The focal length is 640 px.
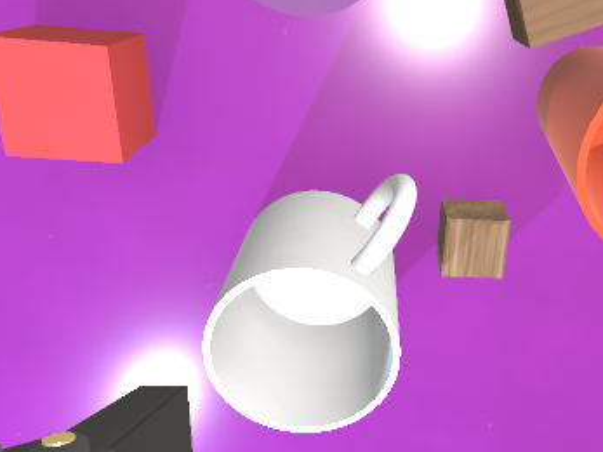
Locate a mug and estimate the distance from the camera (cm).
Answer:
(311,325), 35.8 cm

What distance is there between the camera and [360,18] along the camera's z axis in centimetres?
30.2

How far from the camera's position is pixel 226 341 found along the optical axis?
29.3 centimetres

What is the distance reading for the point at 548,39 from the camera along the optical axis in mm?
259

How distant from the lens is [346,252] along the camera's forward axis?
0.886 ft

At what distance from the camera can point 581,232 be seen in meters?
0.326

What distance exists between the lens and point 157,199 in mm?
345

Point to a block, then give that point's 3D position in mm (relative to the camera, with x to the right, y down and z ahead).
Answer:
(471,239), at (83, 6, 301)

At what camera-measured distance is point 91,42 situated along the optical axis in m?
0.280

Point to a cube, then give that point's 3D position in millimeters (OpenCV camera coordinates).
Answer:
[70, 93], at (-88, -50, 282)
